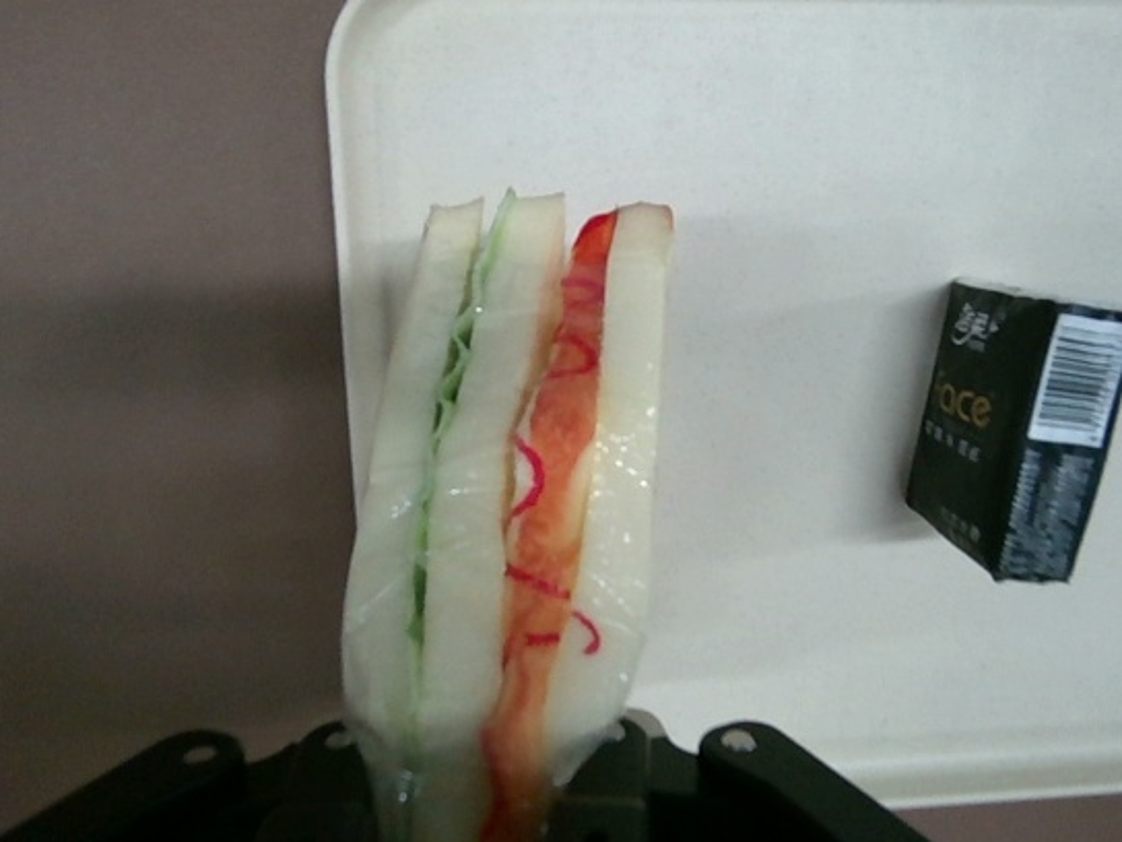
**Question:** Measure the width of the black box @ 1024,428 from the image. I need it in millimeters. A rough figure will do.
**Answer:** 52

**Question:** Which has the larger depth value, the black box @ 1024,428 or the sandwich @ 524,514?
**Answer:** black box

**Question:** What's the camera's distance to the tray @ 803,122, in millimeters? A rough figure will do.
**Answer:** 237

